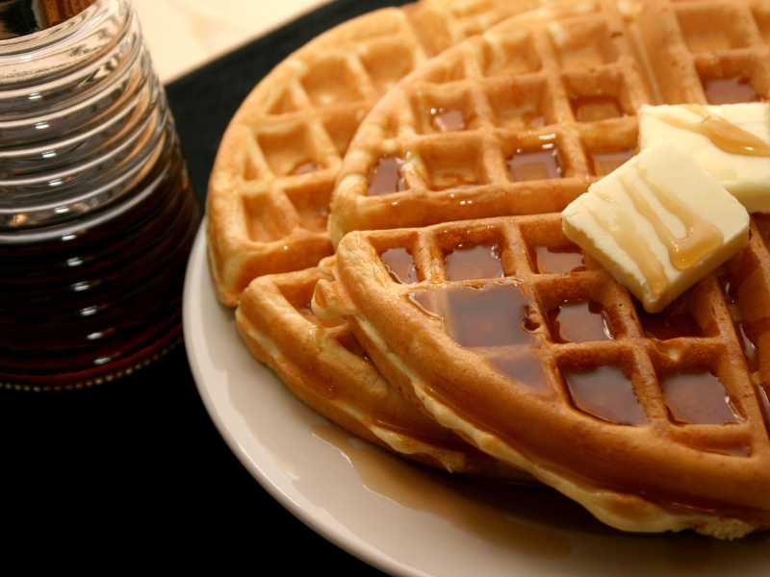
The real width of the butter slice located at [639, 234] is roughly 3.8 centimeters.
